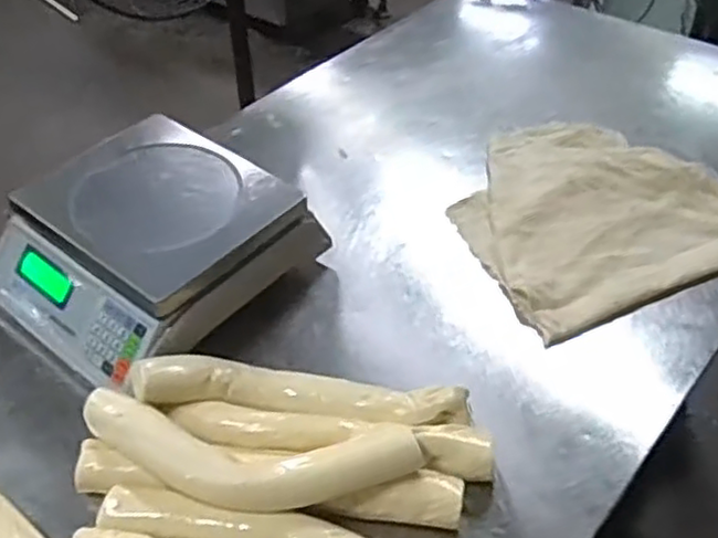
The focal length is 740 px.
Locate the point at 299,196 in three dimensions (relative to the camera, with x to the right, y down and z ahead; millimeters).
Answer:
(-70, -86, 871)

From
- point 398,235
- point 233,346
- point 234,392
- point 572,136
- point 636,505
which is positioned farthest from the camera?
point 636,505

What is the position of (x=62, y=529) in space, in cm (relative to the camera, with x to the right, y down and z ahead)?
(-28.1, 24.7, 69.5)

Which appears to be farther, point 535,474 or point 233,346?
point 233,346

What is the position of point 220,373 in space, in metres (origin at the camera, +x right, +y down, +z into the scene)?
(-0.145, 0.109, 0.771)

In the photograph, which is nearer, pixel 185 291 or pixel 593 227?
pixel 185 291

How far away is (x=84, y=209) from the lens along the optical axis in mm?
838

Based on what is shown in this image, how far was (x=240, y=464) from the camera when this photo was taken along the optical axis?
2.255 feet

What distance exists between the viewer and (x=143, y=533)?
651mm

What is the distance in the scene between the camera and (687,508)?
170.8 cm

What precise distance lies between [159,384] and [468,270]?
1.327 feet

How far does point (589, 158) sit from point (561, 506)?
566 mm

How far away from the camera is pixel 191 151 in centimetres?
90.1

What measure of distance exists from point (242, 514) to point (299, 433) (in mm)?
99

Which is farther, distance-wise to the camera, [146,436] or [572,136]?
[572,136]

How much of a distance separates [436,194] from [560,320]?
10.84 inches

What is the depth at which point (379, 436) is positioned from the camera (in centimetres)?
68.8

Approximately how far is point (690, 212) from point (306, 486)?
0.669 metres

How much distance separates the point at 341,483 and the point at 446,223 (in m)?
0.430

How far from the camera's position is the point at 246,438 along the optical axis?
73.6cm

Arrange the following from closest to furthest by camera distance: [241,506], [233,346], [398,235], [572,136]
[241,506] → [233,346] → [398,235] → [572,136]

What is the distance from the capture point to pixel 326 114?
119.9 centimetres

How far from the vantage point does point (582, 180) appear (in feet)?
3.461
